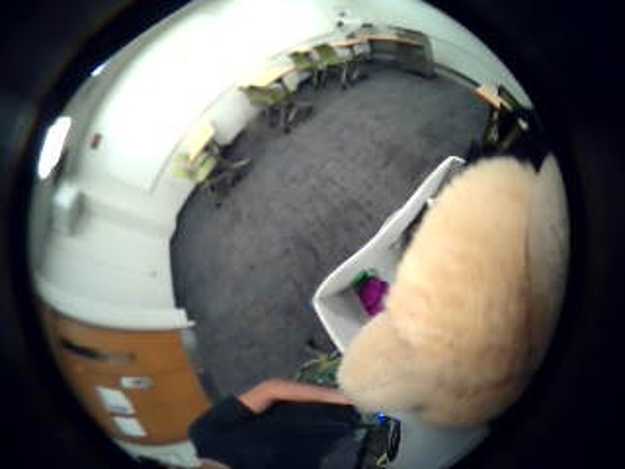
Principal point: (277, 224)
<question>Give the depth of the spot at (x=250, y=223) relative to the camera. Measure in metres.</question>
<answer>1.8 metres</answer>
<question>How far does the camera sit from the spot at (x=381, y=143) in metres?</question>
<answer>1.1 metres</answer>
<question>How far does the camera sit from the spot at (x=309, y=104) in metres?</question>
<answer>1.7 metres</answer>
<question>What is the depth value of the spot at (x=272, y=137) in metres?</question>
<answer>2.1 metres</answer>
